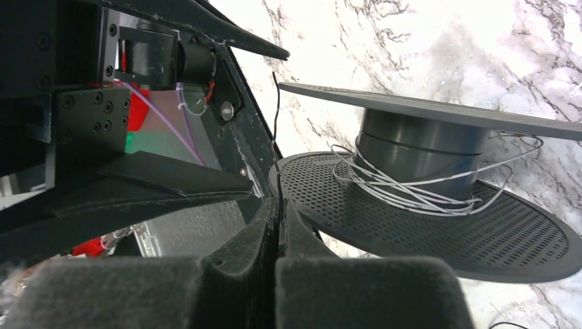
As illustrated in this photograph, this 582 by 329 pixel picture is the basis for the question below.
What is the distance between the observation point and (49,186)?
0.127m

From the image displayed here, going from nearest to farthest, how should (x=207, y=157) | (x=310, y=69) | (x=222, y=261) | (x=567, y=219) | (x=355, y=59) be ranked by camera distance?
(x=222, y=261), (x=567, y=219), (x=355, y=59), (x=310, y=69), (x=207, y=157)

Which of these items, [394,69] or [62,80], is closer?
[62,80]

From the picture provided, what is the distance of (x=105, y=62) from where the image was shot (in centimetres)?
14.4

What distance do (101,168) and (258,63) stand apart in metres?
0.323

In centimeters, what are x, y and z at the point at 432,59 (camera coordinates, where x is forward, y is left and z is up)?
(28.3, -13.3, 10.3)

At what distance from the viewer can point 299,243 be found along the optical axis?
0.281ft

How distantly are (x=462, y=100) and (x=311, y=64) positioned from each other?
0.178 m

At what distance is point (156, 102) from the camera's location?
625mm

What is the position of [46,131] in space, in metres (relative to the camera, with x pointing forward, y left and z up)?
(0.120, 0.101, 0.014)

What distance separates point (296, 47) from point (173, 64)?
0.167 m

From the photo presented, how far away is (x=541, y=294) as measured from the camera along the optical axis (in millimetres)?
256

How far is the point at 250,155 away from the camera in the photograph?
0.465 m

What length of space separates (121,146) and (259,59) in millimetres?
301

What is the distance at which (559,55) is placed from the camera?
0.744 ft

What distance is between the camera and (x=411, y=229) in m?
0.158

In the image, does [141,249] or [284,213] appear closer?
[284,213]
